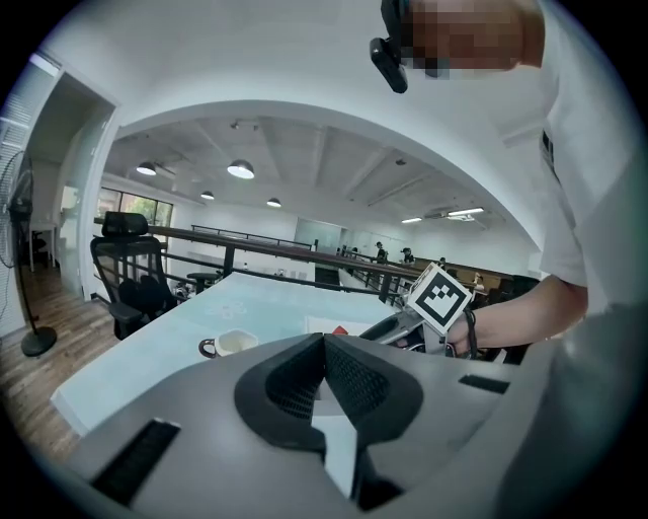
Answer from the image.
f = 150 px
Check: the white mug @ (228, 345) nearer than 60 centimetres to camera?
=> Yes
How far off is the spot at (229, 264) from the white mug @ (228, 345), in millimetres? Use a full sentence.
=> The segment joining the white mug @ (228, 345) and the spot at (229, 264) has a length of 947 millimetres.
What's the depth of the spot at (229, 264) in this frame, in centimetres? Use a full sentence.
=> The distance between the lens and the spot at (229, 264) is 106.2 centimetres.
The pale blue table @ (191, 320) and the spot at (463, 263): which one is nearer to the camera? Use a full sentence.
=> Of the pale blue table @ (191, 320) and the spot at (463, 263), nearest the camera position is the pale blue table @ (191, 320).
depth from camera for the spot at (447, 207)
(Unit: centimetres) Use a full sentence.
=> The range from the camera to the spot at (447, 207) is 422.9 centimetres.
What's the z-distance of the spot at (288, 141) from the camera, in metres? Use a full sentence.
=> The distance between the lens and the spot at (288, 141) is 3.316 metres.
